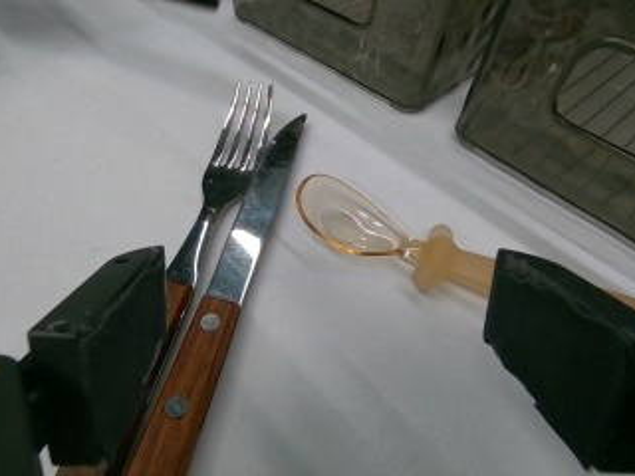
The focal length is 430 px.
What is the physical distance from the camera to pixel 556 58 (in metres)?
0.158

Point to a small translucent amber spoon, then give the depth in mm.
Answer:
(360,227), 171 mm

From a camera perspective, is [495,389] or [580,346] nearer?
[580,346]

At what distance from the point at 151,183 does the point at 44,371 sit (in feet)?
0.436

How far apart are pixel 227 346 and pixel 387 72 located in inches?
6.09

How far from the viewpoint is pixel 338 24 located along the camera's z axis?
21.9cm

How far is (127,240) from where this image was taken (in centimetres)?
16.0

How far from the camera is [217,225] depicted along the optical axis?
0.550 ft

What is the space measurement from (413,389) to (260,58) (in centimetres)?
19.9

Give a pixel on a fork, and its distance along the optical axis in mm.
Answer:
(225, 179), 179 mm

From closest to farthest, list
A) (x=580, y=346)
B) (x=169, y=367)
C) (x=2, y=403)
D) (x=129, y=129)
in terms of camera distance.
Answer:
1. (x=2, y=403)
2. (x=580, y=346)
3. (x=169, y=367)
4. (x=129, y=129)

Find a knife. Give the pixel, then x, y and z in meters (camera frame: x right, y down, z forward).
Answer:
[247,246], at (-0.026, 0.003, 0.156)

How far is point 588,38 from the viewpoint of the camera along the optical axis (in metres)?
0.148

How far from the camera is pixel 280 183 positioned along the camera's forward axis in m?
0.176

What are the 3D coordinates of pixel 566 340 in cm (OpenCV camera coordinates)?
(4.2, 1.7, 7.5)

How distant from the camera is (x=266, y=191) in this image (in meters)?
0.173

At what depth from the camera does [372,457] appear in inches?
4.73

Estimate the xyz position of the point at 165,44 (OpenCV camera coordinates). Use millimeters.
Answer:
(-92, -117, 254)

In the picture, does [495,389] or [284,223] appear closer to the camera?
[495,389]

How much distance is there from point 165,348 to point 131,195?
0.076 m
